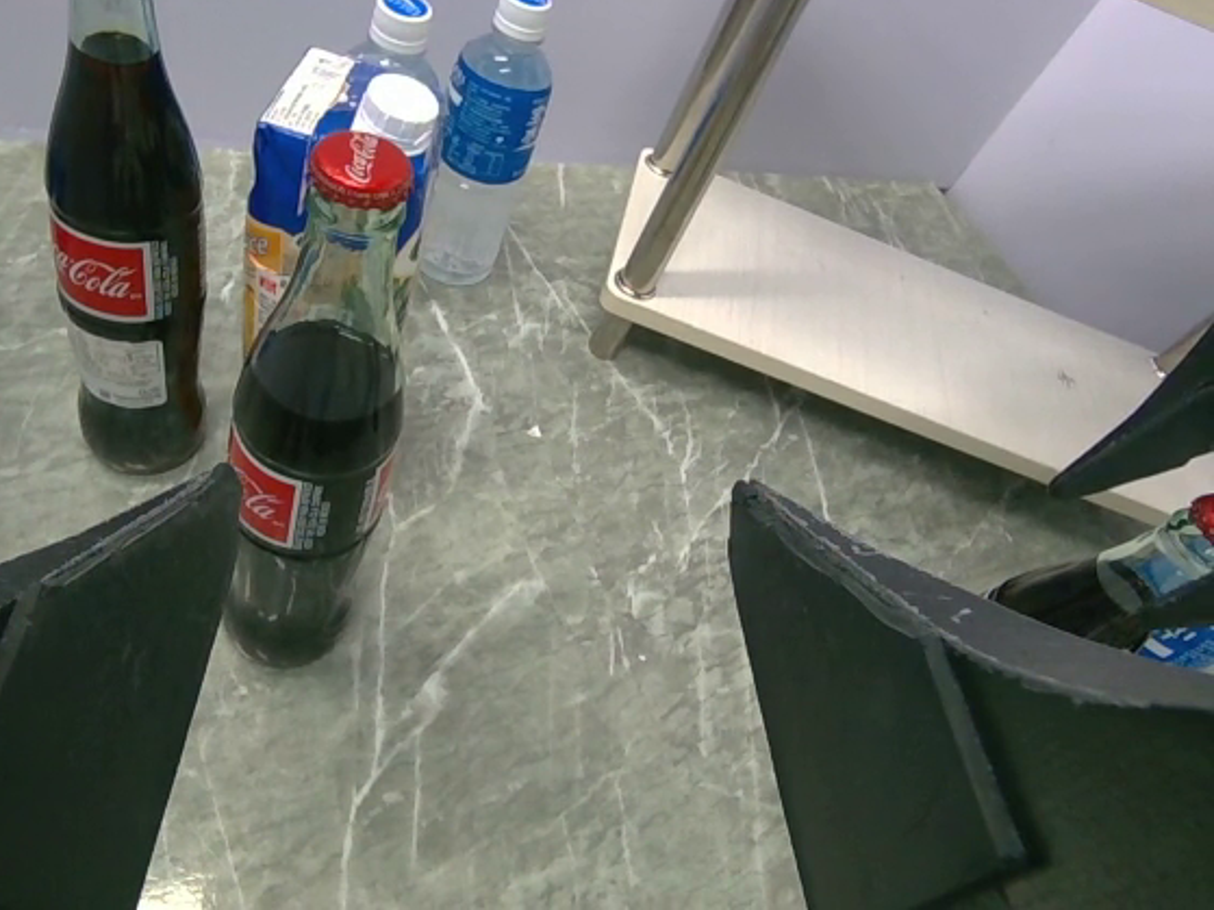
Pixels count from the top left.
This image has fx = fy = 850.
**Is the Coca-Cola bottle at <120, 150> farther from the right or left edge of the photo?**
right

**If I exchange the positions of the red cap at <361, 170> and the Coca-Cola bottle at <120, 150>, which way does the Coca-Cola bottle at <120, 150> travel in this photo, right or left?**
right

**To move the red cap at <361, 170> off the picture by the shortest route, should it be slid right or left?**
left

